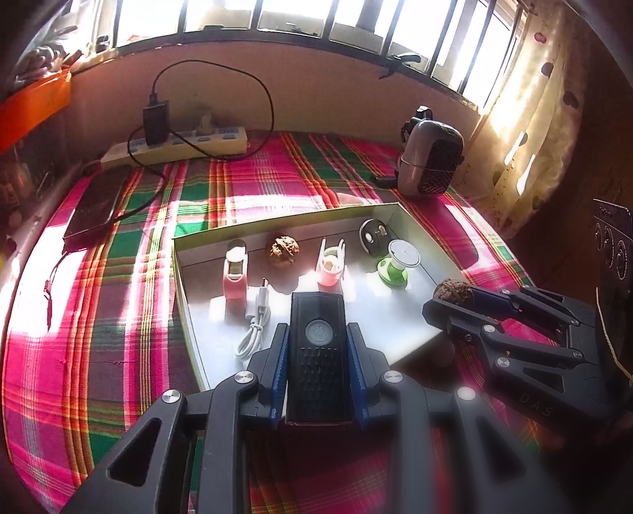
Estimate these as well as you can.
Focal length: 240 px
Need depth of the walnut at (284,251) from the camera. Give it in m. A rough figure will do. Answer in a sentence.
That's 0.20 m.
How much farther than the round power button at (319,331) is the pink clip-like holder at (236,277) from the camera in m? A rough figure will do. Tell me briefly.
0.07 m farther.
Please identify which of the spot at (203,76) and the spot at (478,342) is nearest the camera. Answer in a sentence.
The spot at (478,342) sits closer.
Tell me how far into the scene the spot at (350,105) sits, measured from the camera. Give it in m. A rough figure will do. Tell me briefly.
Looks like 0.45 m.
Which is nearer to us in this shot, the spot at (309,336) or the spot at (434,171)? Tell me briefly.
Going with the spot at (309,336).
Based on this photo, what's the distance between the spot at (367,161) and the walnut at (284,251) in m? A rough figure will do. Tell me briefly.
Best guess: 0.33 m.
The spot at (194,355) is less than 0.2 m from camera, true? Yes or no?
Yes
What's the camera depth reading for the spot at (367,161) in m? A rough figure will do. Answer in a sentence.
I'd say 0.44 m.
